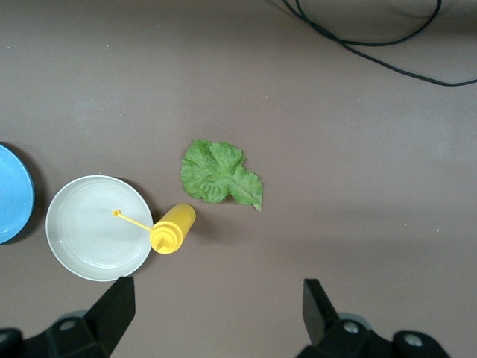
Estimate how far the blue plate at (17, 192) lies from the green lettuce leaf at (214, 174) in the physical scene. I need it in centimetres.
about 36.6 centimetres
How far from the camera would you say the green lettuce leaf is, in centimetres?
about 53.1 centimetres
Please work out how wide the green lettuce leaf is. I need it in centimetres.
about 14.4 centimetres
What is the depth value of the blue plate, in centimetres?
about 52.8 centimetres
